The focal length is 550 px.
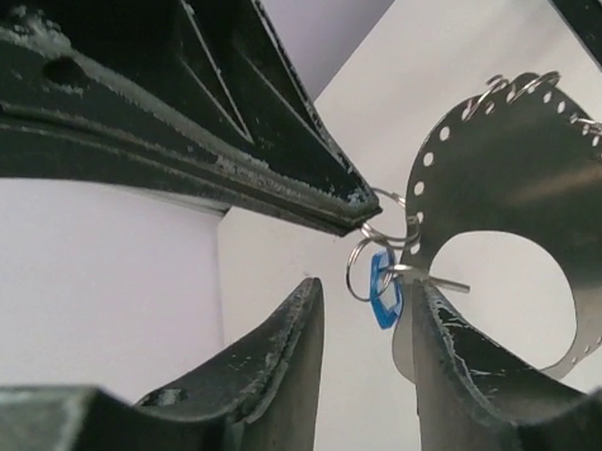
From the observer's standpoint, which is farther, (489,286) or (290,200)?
(489,286)

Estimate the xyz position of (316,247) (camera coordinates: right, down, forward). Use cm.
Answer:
(2.4, 3.1, 76.8)

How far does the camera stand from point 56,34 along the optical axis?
0.430 ft

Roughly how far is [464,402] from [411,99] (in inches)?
24.84

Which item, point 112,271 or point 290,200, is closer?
point 290,200

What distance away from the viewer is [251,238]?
3.100ft

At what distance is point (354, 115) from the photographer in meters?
0.765

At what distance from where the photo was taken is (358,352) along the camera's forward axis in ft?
2.078

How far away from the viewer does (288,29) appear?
2.750 ft

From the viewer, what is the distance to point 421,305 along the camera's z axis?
0.122m

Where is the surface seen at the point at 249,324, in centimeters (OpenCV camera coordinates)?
(-7.9, 15.7, 87.7)

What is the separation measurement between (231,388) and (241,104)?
9.8 centimetres

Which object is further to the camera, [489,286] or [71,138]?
[489,286]

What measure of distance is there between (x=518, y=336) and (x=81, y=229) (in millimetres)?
729

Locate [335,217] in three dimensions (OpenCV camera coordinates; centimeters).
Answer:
(1.0, -0.2, 14.7)

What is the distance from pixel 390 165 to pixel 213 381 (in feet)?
1.976

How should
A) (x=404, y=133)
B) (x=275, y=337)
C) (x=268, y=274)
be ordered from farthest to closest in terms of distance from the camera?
(x=268, y=274) > (x=404, y=133) > (x=275, y=337)

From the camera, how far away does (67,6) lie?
14.2 centimetres

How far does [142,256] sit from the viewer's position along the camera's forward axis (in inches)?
37.92

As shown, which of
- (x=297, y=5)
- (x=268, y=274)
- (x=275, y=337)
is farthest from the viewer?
(x=268, y=274)

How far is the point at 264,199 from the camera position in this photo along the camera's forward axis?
0.148 metres

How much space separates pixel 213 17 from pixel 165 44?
0.056 ft

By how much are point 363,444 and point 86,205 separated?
2.056 ft
